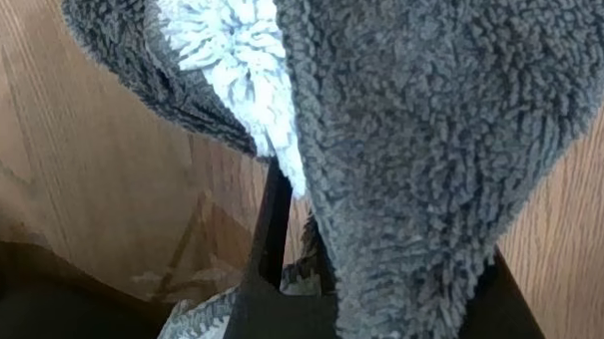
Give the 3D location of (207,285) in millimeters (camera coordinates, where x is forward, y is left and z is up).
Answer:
(562, 84, -98)

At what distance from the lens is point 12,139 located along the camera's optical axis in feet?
1.63

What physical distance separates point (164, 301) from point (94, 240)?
3.23 inches

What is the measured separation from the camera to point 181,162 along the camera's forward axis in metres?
0.50

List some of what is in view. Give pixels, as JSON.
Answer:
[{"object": "cloth", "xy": [421, 5]}]

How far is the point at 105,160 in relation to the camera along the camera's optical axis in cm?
50.4

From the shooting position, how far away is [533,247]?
1.765 ft

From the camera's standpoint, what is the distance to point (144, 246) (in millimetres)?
544

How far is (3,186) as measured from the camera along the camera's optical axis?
519 mm

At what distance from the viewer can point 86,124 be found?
488 millimetres

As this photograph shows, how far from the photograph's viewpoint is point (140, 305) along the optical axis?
1.876 ft

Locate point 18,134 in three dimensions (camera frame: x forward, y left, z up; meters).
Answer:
(0.494, 0.221, 0.028)
